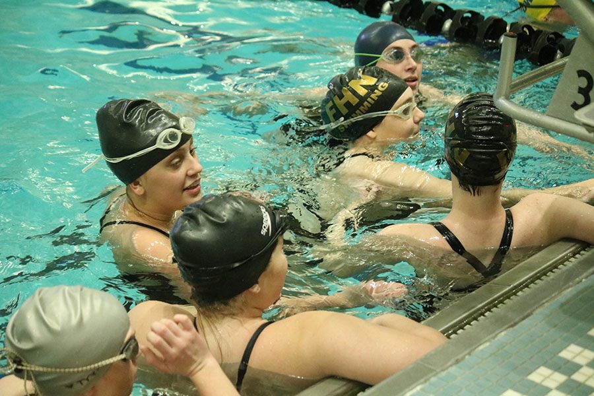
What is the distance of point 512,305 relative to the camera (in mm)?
2869

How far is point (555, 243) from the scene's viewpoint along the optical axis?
11.8 feet

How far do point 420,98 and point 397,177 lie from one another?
2062 mm

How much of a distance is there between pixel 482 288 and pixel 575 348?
26.4 inches

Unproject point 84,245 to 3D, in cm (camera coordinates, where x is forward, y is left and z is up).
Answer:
(478, 153, -34)

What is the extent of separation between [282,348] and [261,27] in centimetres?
795

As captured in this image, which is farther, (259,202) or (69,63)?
(69,63)

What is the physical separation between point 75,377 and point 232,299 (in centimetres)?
74

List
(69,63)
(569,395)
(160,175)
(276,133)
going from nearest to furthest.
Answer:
(569,395) → (160,175) → (276,133) → (69,63)

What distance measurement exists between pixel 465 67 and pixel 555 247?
5203 millimetres

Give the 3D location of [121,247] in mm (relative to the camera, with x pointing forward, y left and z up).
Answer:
(4008, 1059, -296)

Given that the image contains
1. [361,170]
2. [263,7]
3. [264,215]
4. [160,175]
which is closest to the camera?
[264,215]

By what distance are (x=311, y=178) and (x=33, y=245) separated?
2.17 m

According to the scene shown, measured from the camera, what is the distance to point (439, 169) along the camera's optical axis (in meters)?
6.09

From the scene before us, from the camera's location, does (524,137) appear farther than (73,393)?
Yes

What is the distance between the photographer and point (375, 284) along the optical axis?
3.55 m

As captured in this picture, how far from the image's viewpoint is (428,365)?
8.11 ft

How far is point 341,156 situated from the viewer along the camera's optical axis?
17.9 feet

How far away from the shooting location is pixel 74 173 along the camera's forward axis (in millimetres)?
5945

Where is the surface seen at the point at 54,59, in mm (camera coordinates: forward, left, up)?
(8281, 3018, 1720)

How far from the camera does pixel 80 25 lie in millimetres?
9359

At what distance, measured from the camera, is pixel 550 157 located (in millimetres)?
5918
